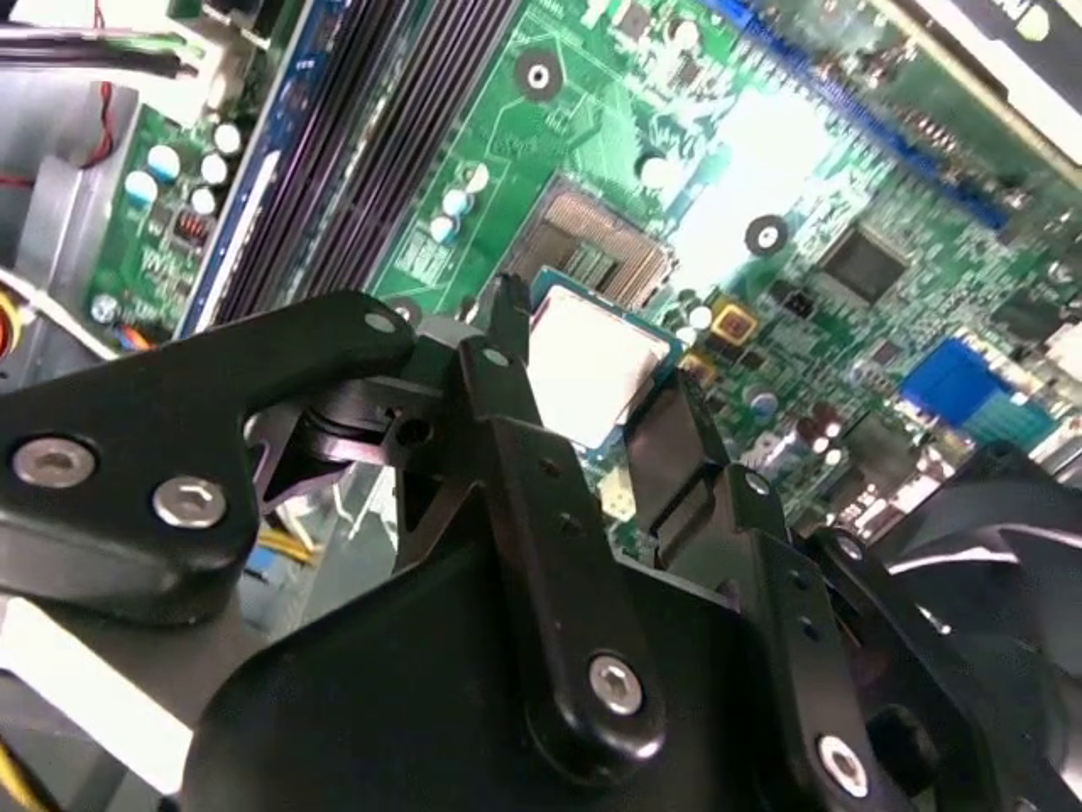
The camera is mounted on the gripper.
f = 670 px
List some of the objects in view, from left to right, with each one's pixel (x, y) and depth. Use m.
green computer motherboard: [147, 264], 0.187 m
blue RAM stick: [281, 124], 0.149 m
green computer motherboard: [814, 207], 0.181 m

